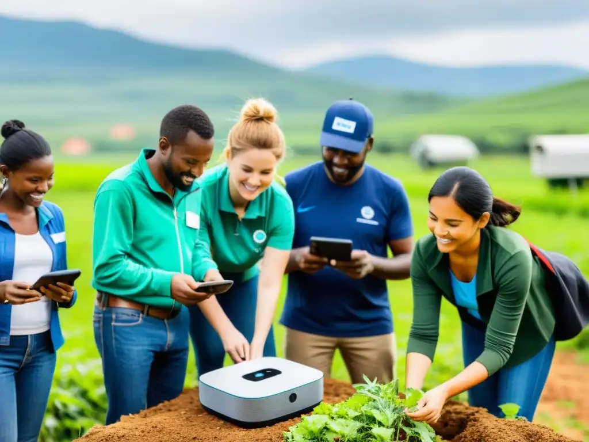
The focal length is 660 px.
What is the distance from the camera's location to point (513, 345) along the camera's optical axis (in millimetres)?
2701

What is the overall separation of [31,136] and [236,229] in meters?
0.99

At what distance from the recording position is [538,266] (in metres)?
2.87

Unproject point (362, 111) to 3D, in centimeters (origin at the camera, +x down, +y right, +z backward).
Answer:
(-57, 35, -347)

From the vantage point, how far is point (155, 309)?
2.75 m

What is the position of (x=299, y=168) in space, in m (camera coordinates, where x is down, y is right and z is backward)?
(-0.29, 0.03, -3.70)

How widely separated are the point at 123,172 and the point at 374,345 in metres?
1.72

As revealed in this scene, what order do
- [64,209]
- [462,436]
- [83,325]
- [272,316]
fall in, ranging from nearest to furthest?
[462,436] → [272,316] → [83,325] → [64,209]

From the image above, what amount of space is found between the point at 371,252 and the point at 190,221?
1.17m

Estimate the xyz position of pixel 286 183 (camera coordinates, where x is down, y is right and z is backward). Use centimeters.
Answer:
(-20, -4, -365)

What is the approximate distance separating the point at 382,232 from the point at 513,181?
17.0m

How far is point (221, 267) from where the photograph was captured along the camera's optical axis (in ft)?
10.6

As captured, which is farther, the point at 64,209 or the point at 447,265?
the point at 64,209

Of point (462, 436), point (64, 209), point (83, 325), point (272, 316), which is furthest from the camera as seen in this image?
point (64, 209)

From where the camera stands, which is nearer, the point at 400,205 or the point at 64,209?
the point at 400,205

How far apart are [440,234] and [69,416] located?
2.80 meters

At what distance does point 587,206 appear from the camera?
51.0ft

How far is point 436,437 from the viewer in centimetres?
233

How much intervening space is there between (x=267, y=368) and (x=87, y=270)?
27.7 feet

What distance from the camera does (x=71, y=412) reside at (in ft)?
13.5

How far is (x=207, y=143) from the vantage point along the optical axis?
8.71 feet

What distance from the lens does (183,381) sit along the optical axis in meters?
3.06

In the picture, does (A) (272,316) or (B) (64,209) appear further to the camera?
(B) (64,209)
